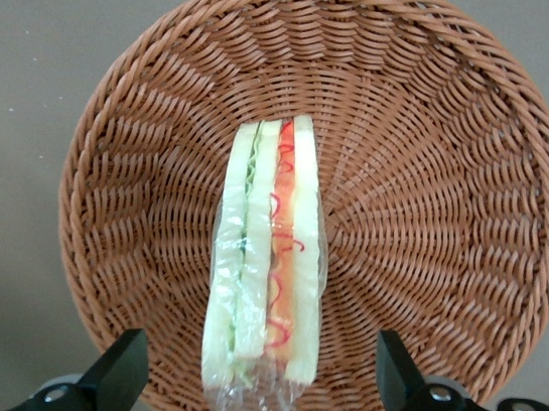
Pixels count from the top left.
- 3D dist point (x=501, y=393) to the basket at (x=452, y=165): 18.4 cm
